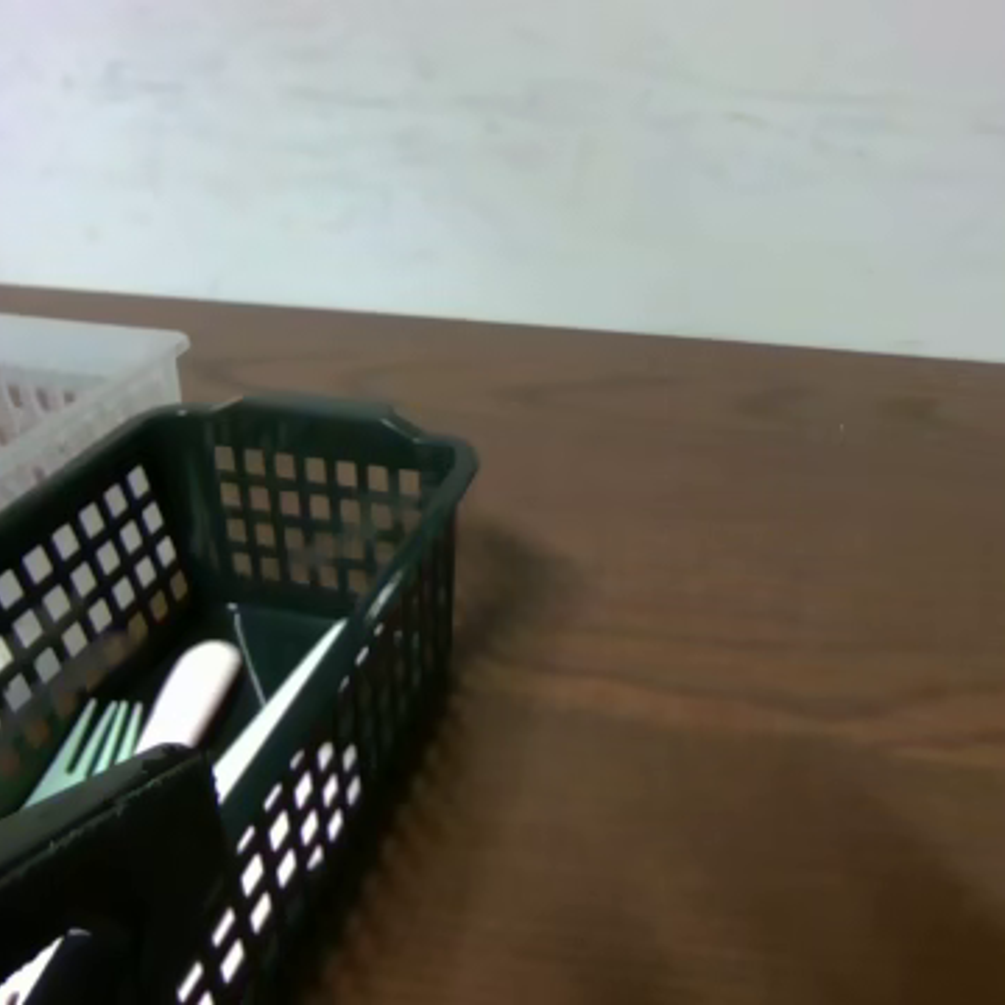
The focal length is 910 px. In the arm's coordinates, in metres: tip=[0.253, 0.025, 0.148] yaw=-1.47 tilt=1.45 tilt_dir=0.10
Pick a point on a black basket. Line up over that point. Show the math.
Black basket: pixel (244, 526)
Where the gripper would land: below the image
Error right in the image ≈ -0.154 m
Error up in the image ≈ 0.227 m
Image right, in the arm's axes = (cos(yaw), sin(yaw)) = (cos(-1.47), sin(-1.47)) = (0.101, -0.995)
Image up, in the arm's axes = (-sin(yaw), cos(yaw)) = (0.995, 0.101)
Move = error right × image right + error up × image up = -0.154 × (0.101, -0.995) + 0.227 × (0.995, 0.101) = (0.210, 0.176) m
Goal = tip + move = (0.253, 0.025) + (0.210, 0.176) = (0.463, 0.201) m
Length of the move = √(0.210² + 0.176²) = 0.274 m
Already lined up (within 0.02 m)? 0.274 ≥ 0.02, so no
